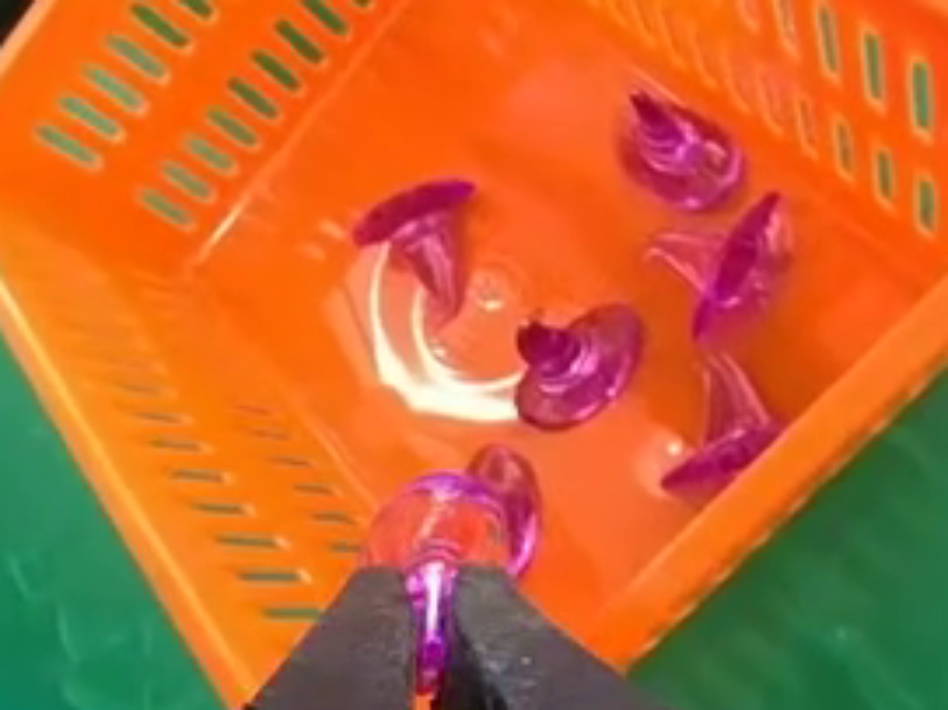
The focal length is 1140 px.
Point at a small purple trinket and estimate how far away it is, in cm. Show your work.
Position in the image: (676, 148)
Opposite edges: (658, 195), (699, 113)
Apparent span = √((699 − 658)² + (195 − 113)²) = 92 px
True span ≈ 1.4 cm
Distance from the camera = focal length × true span / apparent span = 1140 × 1.4 / 92 = 17.3 cm
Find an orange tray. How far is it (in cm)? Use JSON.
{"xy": [365, 5], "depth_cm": 22.0}
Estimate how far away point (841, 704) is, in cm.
15.5
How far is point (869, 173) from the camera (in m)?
0.15
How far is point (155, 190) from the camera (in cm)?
22.3
